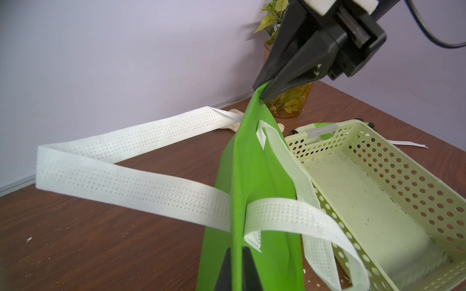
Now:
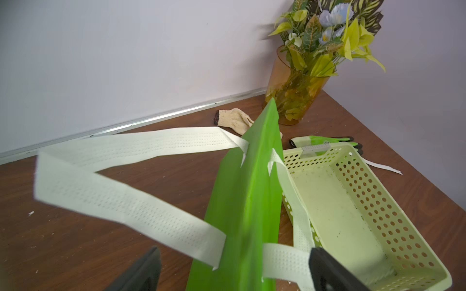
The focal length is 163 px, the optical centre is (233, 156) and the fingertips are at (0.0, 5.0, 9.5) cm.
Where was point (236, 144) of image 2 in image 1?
[230, 117]
